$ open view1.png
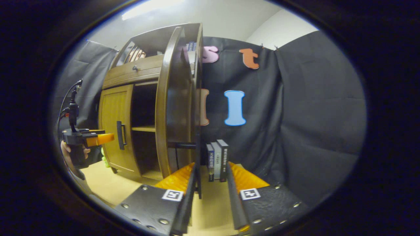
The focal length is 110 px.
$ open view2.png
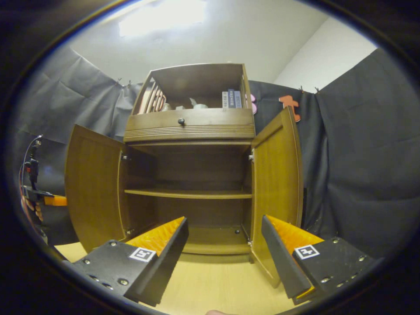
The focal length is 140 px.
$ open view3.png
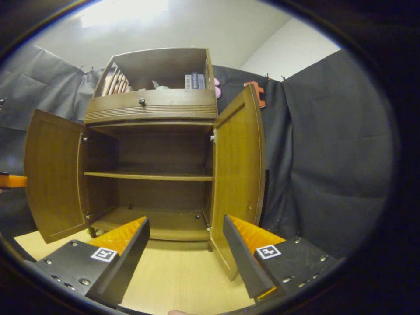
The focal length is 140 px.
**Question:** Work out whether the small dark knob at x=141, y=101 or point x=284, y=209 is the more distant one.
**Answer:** point x=284, y=209

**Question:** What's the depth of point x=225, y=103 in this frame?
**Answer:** 39.3 inches

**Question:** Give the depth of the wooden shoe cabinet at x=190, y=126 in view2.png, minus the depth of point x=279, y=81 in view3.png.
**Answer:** -28.1 inches

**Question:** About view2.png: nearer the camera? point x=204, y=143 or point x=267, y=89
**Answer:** point x=204, y=143

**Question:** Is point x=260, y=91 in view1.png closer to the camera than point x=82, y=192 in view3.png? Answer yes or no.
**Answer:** no

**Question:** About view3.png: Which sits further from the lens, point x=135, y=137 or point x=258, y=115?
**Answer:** point x=135, y=137

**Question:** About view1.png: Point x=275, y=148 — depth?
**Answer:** 32.4 inches

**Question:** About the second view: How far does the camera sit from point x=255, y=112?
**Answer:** 39.8 inches

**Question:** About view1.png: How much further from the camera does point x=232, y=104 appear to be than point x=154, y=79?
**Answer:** 18.1 inches

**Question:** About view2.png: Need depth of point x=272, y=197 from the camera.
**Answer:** 12.0 inches

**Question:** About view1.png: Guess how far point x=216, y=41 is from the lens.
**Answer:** 30.9 inches

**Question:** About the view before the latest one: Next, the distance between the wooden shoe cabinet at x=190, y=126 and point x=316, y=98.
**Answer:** 53.2 inches

